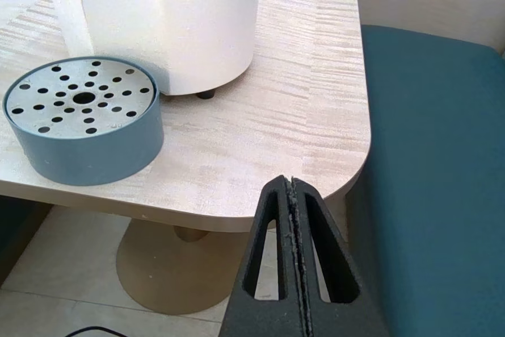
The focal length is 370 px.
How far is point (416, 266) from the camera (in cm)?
62.0
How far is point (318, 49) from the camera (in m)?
0.49
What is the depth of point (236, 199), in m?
0.30
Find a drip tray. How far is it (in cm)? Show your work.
Location: (82, 119)
Edges: (14, 133), (159, 109)
Size in pixels = √((159 - 14)² + (133 - 109)²) = 147 px
Physical size ≈ 10.7 cm
Distance = focal length · physical size / size in pixels = 370 · 10.7 / 147 = 26.9 cm
